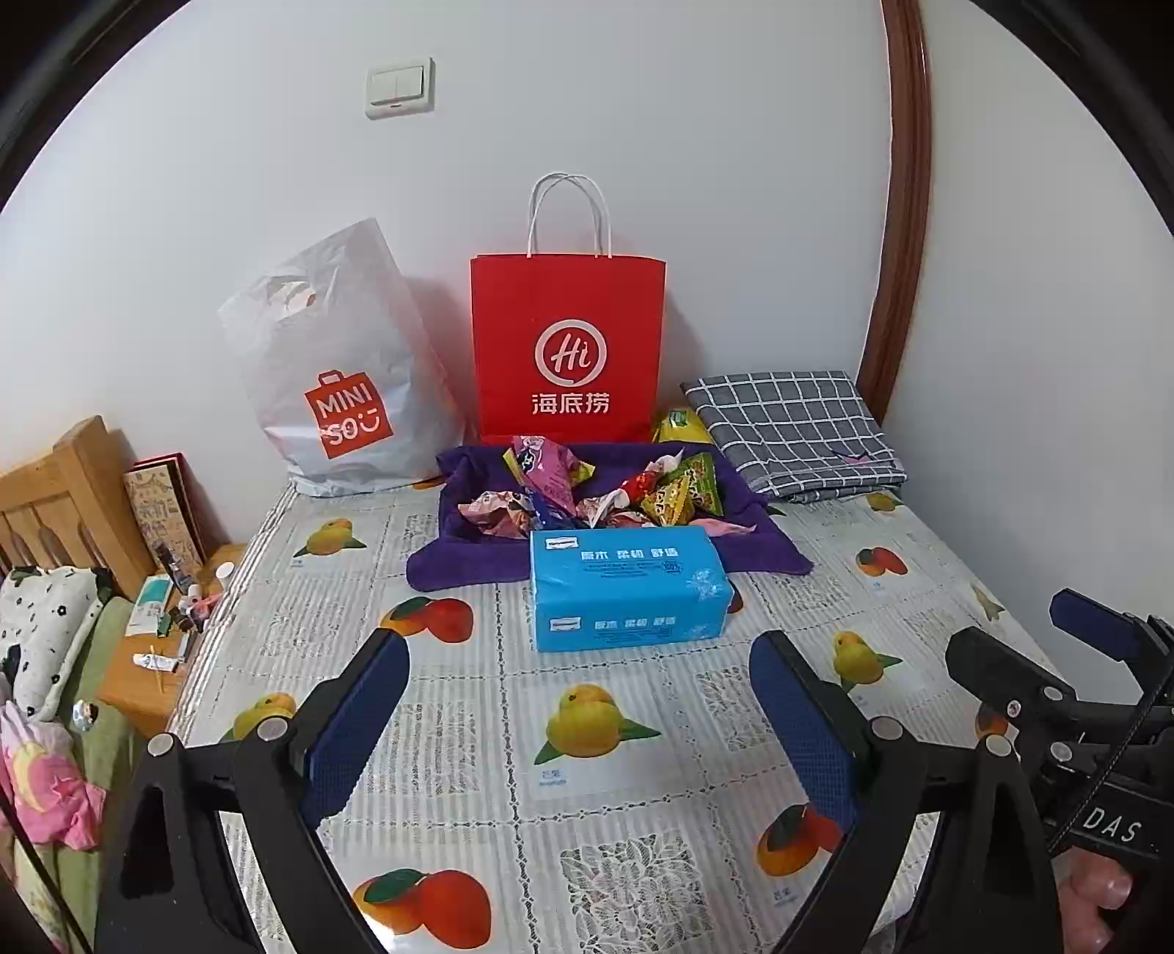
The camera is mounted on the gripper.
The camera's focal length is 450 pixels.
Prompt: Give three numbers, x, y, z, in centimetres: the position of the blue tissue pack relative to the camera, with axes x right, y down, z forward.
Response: [5.7, 5.7, 33.3]

